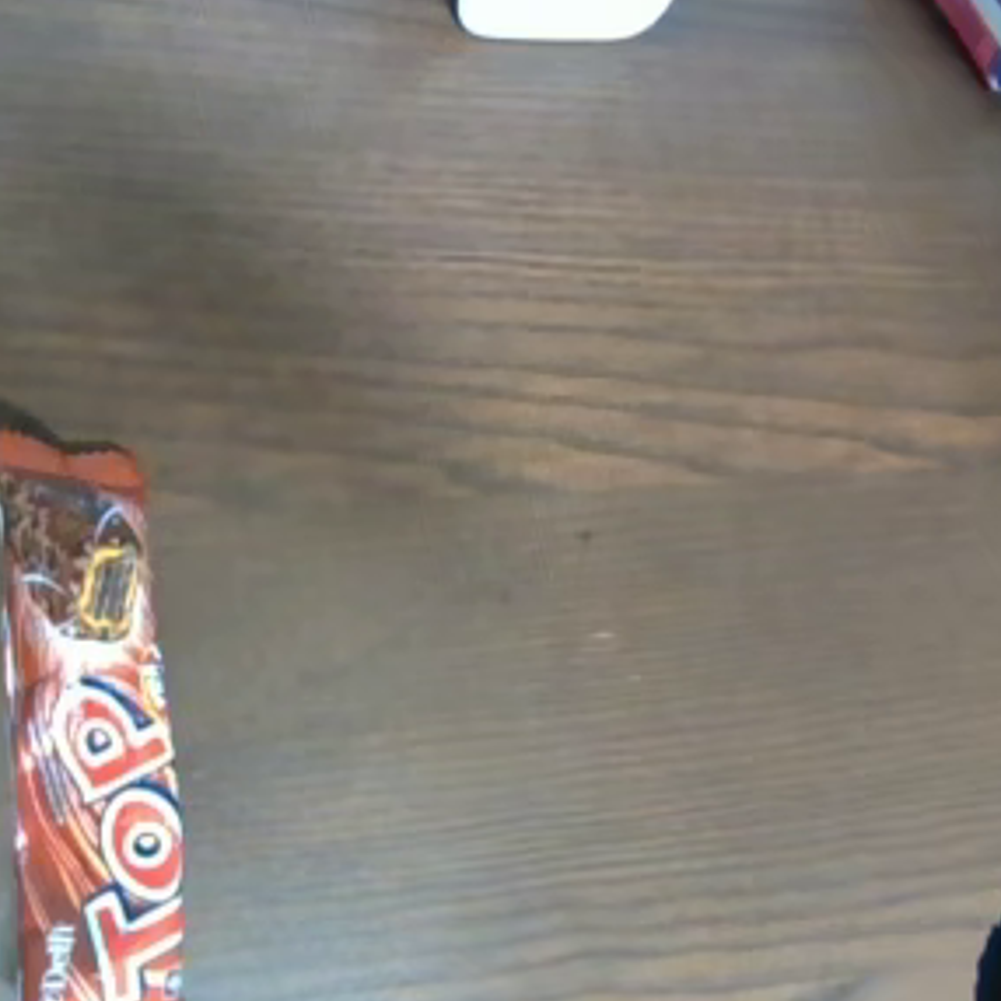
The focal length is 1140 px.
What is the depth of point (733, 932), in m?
0.38
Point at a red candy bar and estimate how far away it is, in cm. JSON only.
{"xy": [92, 750], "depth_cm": 32.2}
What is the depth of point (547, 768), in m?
0.38
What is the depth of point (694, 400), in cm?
43.0
